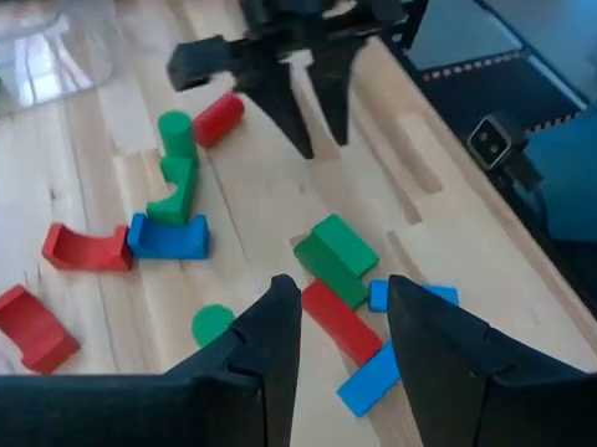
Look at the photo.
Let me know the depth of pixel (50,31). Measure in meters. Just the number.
0.492
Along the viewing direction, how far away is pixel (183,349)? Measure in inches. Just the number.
12.4
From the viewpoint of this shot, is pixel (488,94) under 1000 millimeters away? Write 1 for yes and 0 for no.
0
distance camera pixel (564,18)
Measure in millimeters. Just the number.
2117
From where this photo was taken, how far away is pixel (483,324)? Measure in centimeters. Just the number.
7.5
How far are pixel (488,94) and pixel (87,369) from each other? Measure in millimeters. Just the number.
1849
